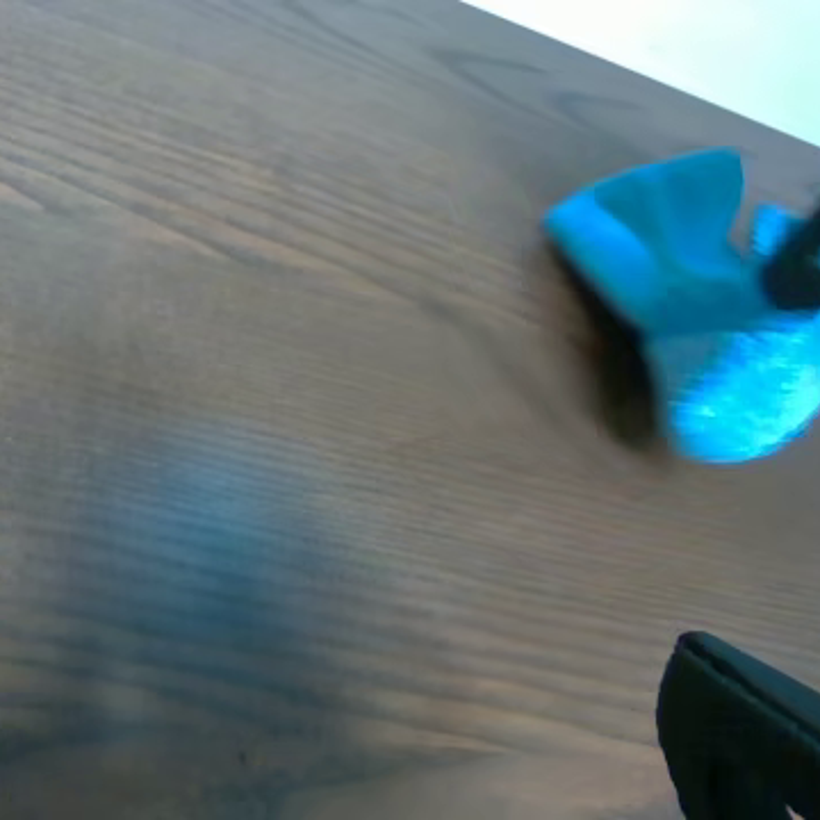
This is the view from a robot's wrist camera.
Sideways, where's the blue cloth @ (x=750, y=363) compared to the fingertips?
[A] right: 6.1in [B] left: 6.1in
-> A
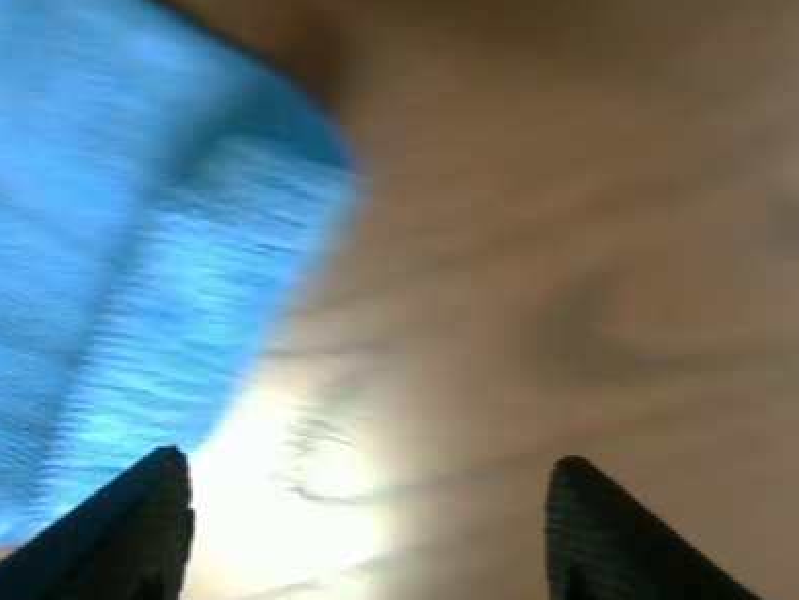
Sideways, where's the blue cloth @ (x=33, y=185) compared to the fingertips?
[A] left: 3.6in [B] right: 3.6in
-> A
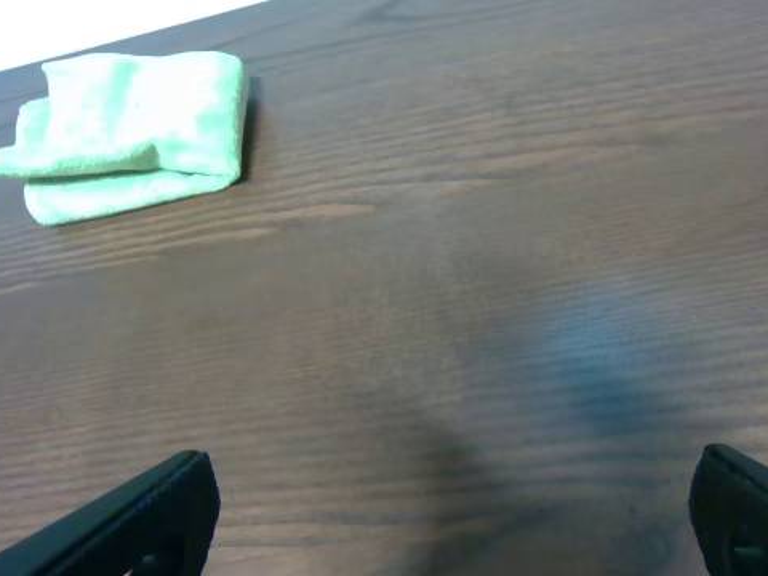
Sideways, where's the cloth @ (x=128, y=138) compared to the fingertips?
[A] left: 8.2in [B] right: 8.2in
-> A
